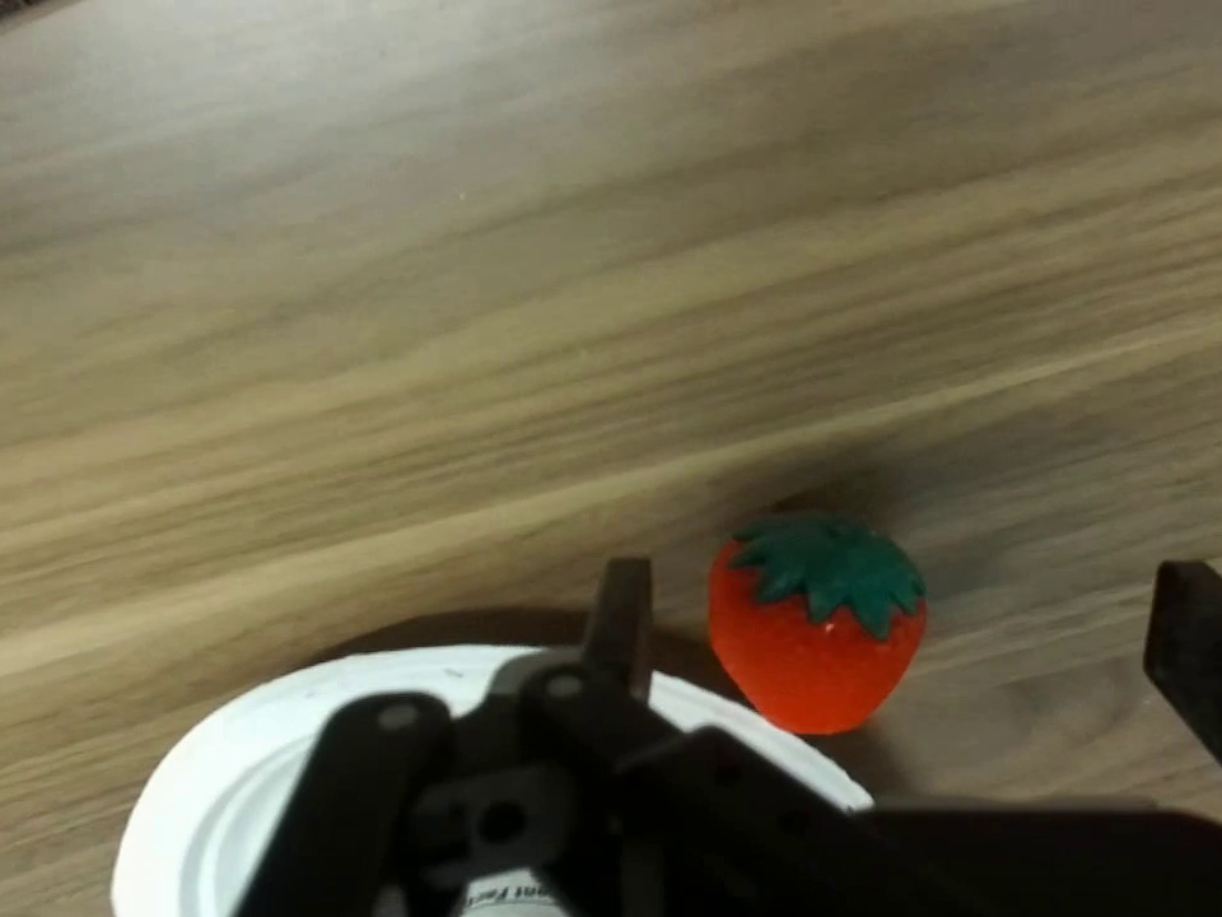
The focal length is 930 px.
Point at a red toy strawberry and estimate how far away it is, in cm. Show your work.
Location: (817, 609)
Endpoints: (735, 535), (891, 691)
Size in the image = sqrt((891 - 735)^2 + (691 - 535)^2) = 221 px
Actual size: about 4.4 cm
Distance = focal length * actual size / size in the image = 930 * 4.4 / 221 = 18.5 cm
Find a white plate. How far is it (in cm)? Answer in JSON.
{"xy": [218, 787], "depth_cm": 22.8}
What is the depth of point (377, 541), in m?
0.22
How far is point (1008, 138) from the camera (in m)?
0.18
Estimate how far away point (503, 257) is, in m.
0.19
